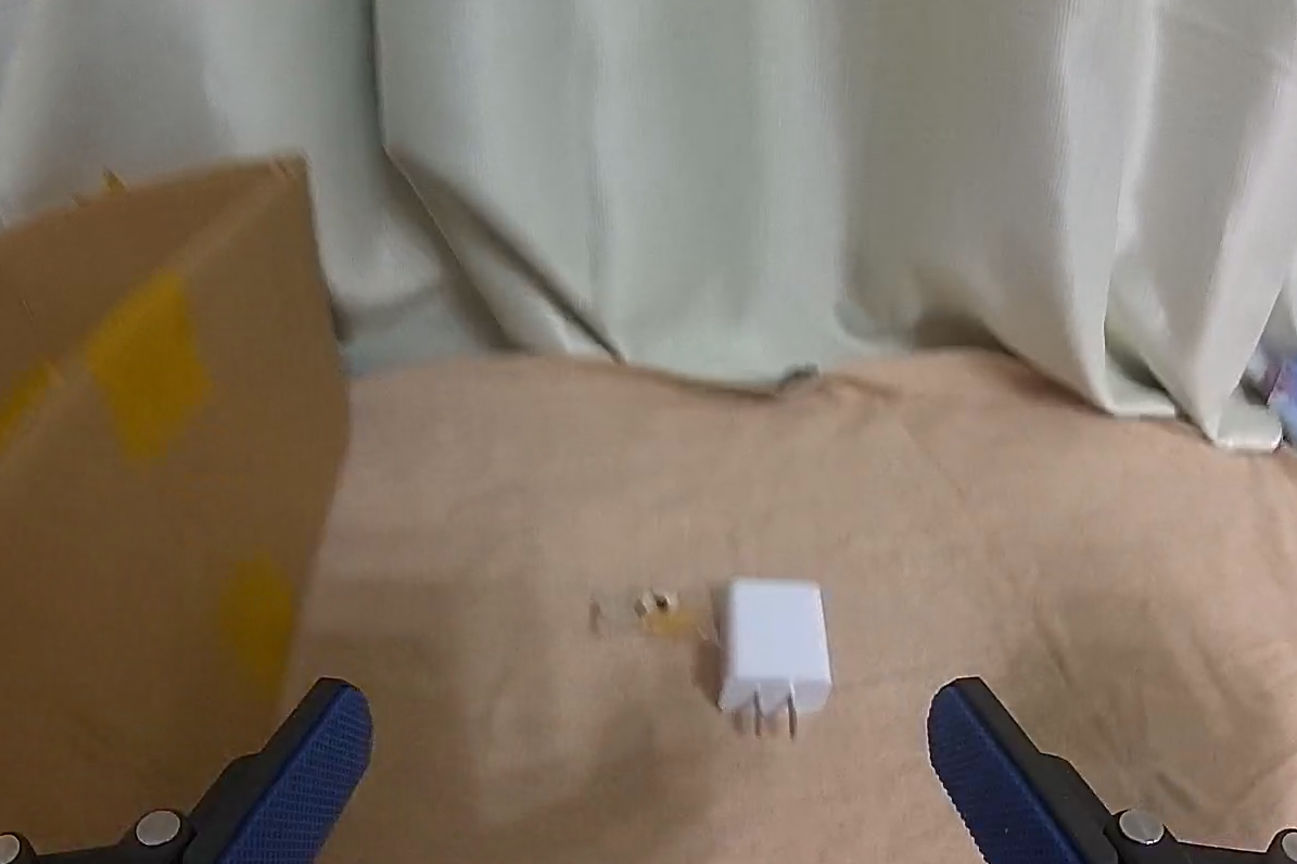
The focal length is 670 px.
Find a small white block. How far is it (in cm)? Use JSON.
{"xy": [777, 636], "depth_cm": 23.7}
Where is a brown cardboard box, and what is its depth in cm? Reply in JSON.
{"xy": [90, 675], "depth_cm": 11.1}
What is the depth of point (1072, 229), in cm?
30.0
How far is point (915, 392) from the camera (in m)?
0.39
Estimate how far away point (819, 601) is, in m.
0.25
